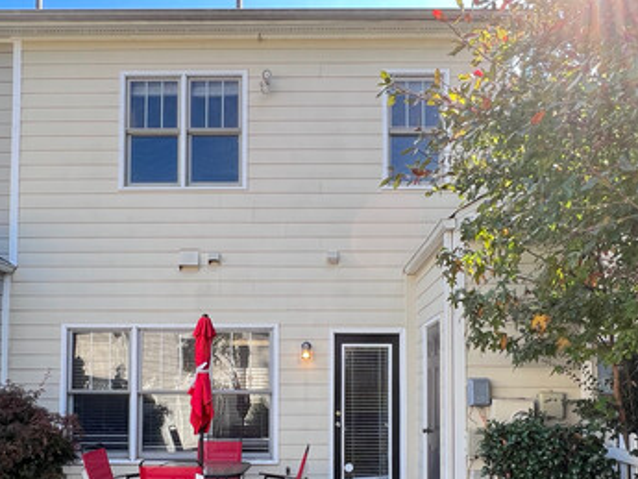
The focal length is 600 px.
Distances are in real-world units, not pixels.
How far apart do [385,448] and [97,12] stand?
21.8ft

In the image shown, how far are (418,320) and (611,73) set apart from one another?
4591 mm

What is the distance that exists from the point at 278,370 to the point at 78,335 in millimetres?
2673

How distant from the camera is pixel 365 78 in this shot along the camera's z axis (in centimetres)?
841

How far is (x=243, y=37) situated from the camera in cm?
845

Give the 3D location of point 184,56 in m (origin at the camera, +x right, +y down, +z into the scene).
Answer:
(-1.80, -2.30, 8.49)

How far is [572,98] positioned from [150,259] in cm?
579

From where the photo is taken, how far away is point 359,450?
729 centimetres

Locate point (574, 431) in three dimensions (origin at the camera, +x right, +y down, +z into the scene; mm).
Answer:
(1967, 1499, 4466)

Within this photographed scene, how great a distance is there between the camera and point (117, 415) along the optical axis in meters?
7.41

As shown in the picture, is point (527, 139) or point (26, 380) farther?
point (26, 380)

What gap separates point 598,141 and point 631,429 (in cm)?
254

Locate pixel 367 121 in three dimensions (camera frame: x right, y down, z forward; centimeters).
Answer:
(60, -144, 826)

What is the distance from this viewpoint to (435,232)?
5.74 meters

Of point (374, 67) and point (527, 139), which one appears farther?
point (374, 67)

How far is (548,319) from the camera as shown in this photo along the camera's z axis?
174 inches

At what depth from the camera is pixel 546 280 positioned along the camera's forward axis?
4.23 meters

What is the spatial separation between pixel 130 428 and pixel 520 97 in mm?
6064

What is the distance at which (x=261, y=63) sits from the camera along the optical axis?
847 centimetres

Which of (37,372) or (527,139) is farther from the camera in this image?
(37,372)

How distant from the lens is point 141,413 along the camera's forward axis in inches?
291
